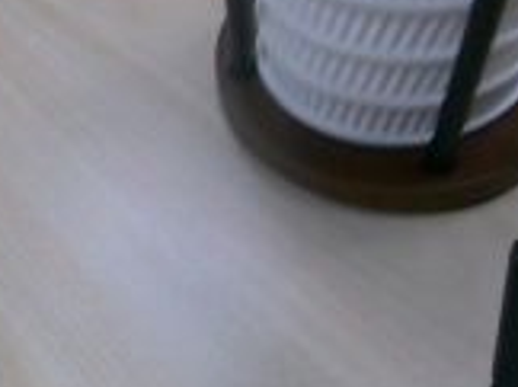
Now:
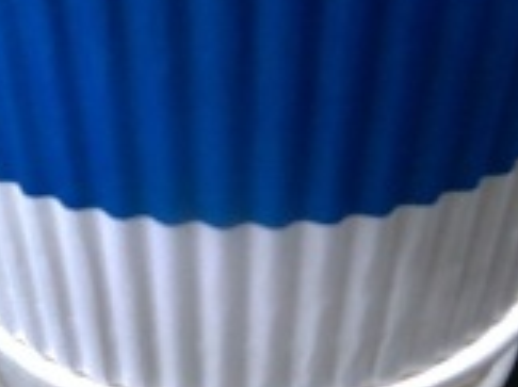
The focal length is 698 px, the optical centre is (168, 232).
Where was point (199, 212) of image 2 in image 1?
out of view
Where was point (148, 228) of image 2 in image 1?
out of view
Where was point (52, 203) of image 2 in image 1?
out of view
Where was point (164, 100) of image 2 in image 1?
out of view
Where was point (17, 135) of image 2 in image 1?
out of view
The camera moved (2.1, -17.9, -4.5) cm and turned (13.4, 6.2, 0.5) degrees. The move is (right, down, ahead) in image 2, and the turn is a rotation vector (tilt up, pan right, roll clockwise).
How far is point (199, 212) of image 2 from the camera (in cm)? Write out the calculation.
Same point in image 1: out of view, so can't triangulate
Depth by eye ≈ 4.5 cm
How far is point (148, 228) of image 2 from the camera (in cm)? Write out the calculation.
Same point in image 1: out of view, so can't triangulate
Depth by eye ≈ 4.7 cm
